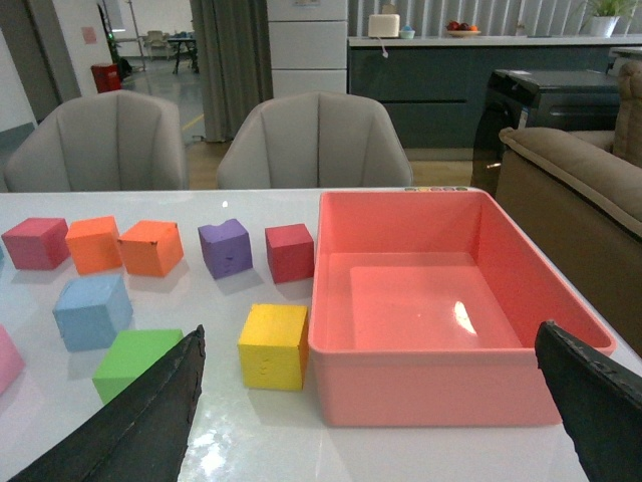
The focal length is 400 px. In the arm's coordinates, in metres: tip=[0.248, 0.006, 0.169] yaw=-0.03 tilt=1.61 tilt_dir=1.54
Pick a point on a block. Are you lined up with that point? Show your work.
Block: at (273, 340)
Spot straight below the gripper: below the image
Error right in the image ≈ -0.062 m
Error up in the image ≈ 0.217 m
Image right, in the arm's axes = (cos(yaw), sin(yaw)) = (cos(-0.03), sin(-0.03)) = (1.000, -0.030)
Image up, in the arm's axes = (-sin(yaw), cos(yaw)) = (0.030, 1.000)
Move = error right · image right + error up · image up = -0.062 · (1.000, -0.030) + 0.217 · (0.030, 1.000) = (-0.055, 0.219) m
Target = tip + move = (0.248, 0.006) + (-0.055, 0.219) = (0.193, 0.225) m
Length of the move = √((-0.055)² + 0.219²) = 0.226 m
Lined up (within 0.02 m)? 0.226 ≥ 0.02, so no
